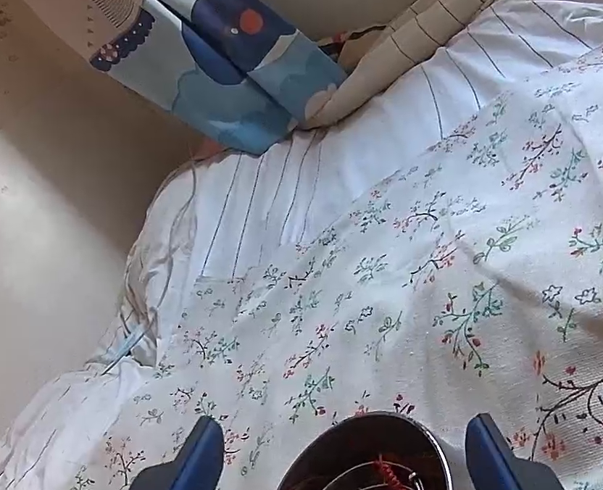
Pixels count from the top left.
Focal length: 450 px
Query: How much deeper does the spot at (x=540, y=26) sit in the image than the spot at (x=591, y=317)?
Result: Behind the spot at (x=591, y=317), at a greater camera distance, sits the spot at (x=540, y=26), by 0.294 m.
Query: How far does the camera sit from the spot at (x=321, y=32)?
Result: The camera is separated from the spot at (x=321, y=32) by 0.955 m.
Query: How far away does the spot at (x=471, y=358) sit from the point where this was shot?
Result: The spot at (x=471, y=358) has a depth from the camera of 0.196 m.
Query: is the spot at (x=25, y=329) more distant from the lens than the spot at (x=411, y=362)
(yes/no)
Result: Yes
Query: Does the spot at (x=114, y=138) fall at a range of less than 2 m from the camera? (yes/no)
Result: Yes
